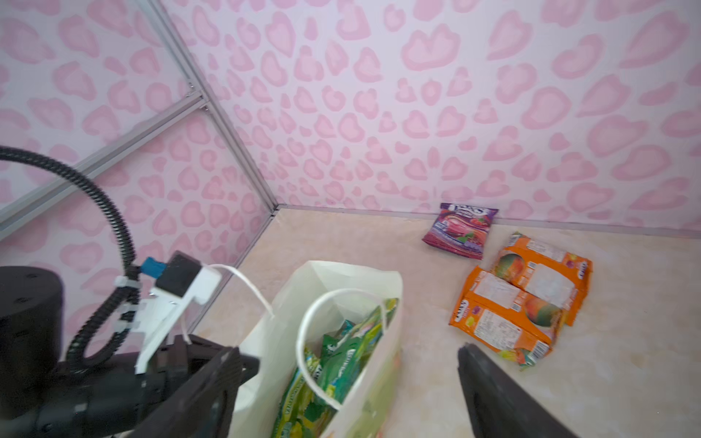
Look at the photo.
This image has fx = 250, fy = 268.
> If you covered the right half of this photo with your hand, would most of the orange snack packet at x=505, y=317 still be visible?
no
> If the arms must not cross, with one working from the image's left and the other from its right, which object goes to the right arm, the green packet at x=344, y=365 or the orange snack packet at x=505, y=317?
the orange snack packet
